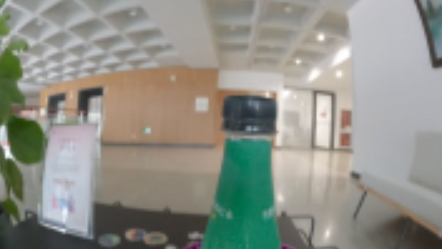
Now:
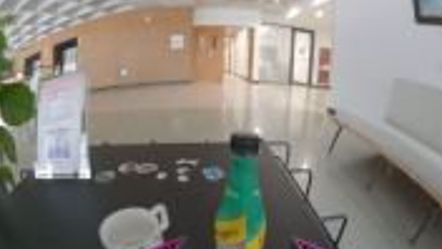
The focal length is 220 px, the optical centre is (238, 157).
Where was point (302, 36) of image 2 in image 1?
[323, 99]
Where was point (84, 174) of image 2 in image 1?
[86, 234]
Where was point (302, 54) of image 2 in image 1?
[324, 117]
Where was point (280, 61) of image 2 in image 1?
[302, 126]
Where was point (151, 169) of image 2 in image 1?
[160, 241]
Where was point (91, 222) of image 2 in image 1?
out of view
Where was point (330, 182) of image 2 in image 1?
out of view
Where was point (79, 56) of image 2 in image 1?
[104, 106]
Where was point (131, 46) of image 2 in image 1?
[157, 105]
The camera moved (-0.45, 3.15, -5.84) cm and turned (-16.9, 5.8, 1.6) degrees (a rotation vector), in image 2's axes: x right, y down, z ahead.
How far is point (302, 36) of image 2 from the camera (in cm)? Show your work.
Match in image 1: (323, 99)
Lens distortion: too large to triangulate
Depth: about 695.8 cm
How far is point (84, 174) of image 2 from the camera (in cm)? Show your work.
Match in image 1: (86, 234)
Lens distortion: too large to triangulate
Depth: about 50.9 cm
